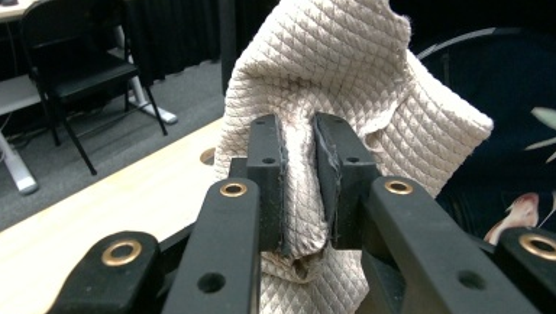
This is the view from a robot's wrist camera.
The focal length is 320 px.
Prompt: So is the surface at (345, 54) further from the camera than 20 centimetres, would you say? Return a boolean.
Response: False

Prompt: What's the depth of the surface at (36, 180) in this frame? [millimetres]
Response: That's 1449 millimetres.

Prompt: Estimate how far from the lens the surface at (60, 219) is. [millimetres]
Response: I'd estimate 382 millimetres.

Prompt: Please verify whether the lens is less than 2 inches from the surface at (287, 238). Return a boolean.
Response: False

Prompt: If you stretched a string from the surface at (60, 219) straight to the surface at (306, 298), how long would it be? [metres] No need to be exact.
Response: That's roughly 0.40 metres.

